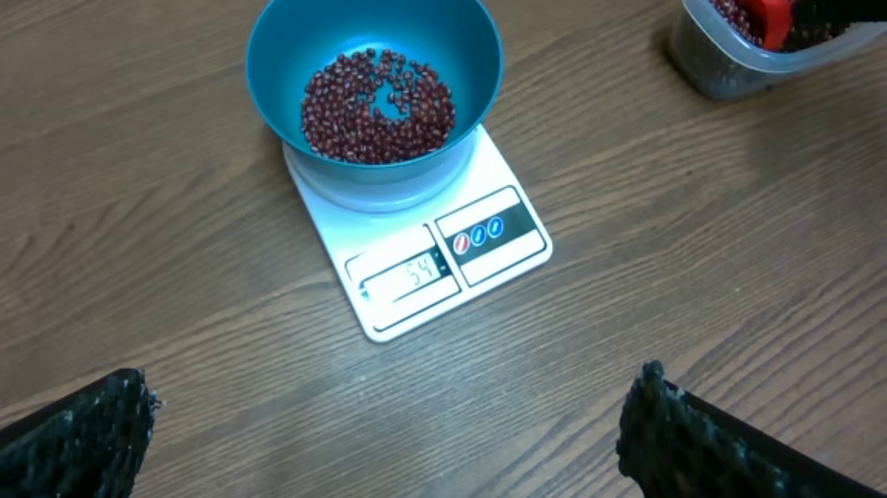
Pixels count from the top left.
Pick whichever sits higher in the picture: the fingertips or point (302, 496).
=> The fingertips.
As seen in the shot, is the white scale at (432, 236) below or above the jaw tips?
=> Above.
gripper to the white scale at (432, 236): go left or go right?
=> Right.
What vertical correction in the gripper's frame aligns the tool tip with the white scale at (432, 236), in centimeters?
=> 9.9 cm down.
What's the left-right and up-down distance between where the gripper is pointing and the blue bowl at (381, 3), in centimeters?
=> 1.0 cm to the left, 5.4 cm up.
